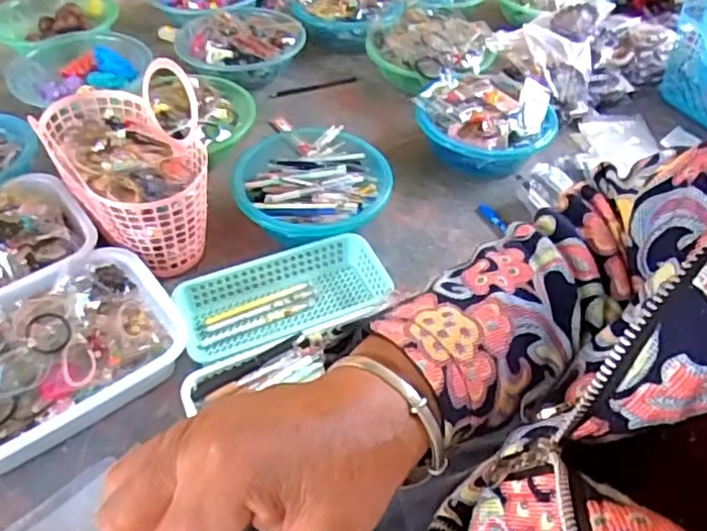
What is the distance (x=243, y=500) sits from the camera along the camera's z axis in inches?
8.57

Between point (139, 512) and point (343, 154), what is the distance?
0.805 m

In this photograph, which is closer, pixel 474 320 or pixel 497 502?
pixel 497 502

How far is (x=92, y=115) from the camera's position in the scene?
3.038ft

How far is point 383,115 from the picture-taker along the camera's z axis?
1.215 metres

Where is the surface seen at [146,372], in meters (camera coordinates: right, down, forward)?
(-0.234, 0.120, 0.739)

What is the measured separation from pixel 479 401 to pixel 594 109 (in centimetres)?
105.1

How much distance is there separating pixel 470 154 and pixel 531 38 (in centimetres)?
31.4

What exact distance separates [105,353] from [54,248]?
0.219 m

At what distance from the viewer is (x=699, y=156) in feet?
1.047

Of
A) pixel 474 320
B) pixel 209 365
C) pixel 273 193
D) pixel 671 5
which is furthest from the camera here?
pixel 671 5

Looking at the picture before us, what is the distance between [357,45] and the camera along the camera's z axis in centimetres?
132.4

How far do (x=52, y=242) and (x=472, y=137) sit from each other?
0.631 metres

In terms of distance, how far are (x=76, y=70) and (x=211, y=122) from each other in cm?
36.9

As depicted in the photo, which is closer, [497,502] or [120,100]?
[497,502]

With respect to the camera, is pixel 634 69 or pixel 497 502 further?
pixel 634 69

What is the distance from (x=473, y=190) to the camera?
107.7 cm

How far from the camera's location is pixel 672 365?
0.599ft

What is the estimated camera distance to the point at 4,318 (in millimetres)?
747

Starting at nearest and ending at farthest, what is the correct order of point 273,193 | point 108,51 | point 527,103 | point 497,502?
point 497,502
point 273,193
point 527,103
point 108,51

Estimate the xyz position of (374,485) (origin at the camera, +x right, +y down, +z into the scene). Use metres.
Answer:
(0.008, 0.079, 0.234)

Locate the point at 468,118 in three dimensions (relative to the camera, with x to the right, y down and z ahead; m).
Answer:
(0.187, -0.239, 1.047)

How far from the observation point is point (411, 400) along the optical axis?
0.257 metres
